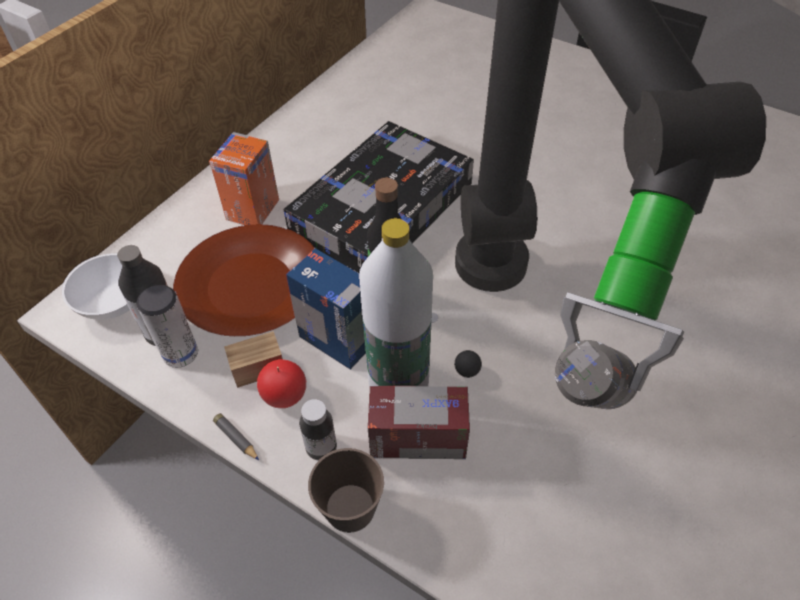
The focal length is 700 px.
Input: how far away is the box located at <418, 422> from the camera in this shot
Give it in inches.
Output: 34.7 inches.
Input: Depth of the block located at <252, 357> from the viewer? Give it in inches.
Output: 39.0 inches.
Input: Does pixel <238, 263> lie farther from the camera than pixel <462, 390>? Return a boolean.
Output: True
